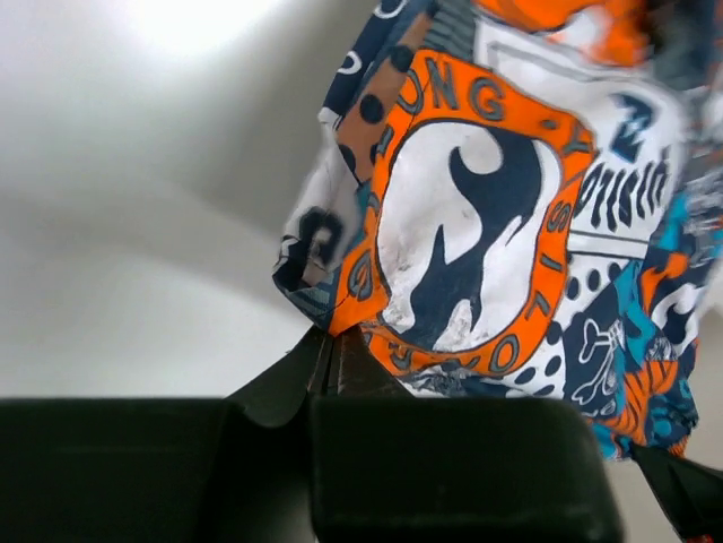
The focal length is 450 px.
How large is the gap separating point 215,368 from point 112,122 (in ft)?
0.57

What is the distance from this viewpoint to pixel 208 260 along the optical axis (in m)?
0.28

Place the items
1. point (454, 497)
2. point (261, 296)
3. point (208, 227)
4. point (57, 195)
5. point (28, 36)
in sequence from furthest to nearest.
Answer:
point (261, 296), point (208, 227), point (57, 195), point (28, 36), point (454, 497)

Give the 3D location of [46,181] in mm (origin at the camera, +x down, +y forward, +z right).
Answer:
(-47, 217, -152)

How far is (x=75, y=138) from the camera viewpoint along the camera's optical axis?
8.43 inches

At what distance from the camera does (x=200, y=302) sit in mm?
286

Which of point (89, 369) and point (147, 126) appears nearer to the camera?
point (147, 126)

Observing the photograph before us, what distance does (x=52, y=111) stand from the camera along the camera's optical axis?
205mm

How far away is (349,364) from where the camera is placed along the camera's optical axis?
0.322 ft

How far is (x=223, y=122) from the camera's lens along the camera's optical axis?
0.797 feet

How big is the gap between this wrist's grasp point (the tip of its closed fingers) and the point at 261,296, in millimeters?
167

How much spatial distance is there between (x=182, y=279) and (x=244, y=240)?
4.5 centimetres

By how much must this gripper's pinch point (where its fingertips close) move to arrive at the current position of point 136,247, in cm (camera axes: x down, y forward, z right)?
(-3.3, 10.2, -11.9)

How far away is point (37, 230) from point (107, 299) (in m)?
0.05

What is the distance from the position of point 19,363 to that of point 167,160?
0.477ft

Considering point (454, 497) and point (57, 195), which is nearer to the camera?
point (454, 497)

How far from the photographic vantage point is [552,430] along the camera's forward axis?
32 mm

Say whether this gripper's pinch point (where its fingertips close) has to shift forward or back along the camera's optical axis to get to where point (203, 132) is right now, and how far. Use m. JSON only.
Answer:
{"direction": "forward", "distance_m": 0.091}

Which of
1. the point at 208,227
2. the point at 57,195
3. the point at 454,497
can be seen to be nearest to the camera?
the point at 454,497

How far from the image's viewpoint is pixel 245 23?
0.23 metres

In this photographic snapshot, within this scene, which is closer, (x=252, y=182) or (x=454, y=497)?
(x=454, y=497)

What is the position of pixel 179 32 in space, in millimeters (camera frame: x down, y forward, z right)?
(-119, 214, -86)

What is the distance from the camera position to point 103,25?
0.20 m

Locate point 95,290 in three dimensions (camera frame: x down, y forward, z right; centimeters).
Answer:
(0.8, 25.2, -14.8)

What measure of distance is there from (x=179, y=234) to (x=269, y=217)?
0.06 metres

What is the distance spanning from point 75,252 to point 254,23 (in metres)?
0.15

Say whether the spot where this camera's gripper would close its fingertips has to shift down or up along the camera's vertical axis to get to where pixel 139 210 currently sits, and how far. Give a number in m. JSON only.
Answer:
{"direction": "up", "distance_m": 0.053}
